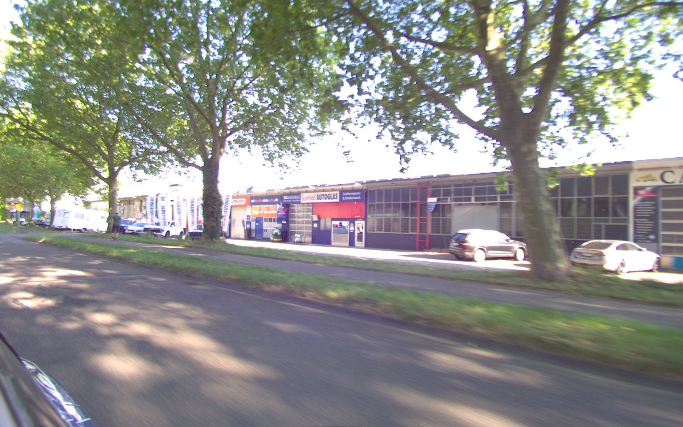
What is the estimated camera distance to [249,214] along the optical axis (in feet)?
134

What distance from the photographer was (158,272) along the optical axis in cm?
1127

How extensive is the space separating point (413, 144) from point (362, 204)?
13.1m

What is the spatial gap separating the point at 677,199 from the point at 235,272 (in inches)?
833

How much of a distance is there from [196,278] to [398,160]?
10.7 meters

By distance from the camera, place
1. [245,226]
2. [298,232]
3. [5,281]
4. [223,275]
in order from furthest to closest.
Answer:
[245,226], [298,232], [5,281], [223,275]

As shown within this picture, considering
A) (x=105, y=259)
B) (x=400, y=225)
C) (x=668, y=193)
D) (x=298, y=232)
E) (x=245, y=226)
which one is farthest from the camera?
(x=245, y=226)

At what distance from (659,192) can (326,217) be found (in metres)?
22.8

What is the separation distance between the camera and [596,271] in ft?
27.9

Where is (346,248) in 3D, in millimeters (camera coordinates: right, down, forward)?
(930, 3107, 31170)

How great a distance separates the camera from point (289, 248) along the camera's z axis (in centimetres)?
3525

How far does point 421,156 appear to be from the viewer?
16203 millimetres

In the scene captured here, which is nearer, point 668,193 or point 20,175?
point 668,193

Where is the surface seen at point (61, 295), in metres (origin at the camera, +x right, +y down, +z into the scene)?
(-6.22, 1.83, 8.04)

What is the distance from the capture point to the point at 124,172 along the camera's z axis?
1079 inches

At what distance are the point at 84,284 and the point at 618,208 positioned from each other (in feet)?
78.2

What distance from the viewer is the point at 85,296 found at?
8041 mm

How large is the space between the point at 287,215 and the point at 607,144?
2888 centimetres

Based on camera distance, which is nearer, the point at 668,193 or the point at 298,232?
the point at 668,193

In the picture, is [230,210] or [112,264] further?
[230,210]

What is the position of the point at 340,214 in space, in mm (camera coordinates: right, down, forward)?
(353, 170, 31533)

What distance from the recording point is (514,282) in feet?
27.5

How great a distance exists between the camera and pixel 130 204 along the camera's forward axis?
60071mm
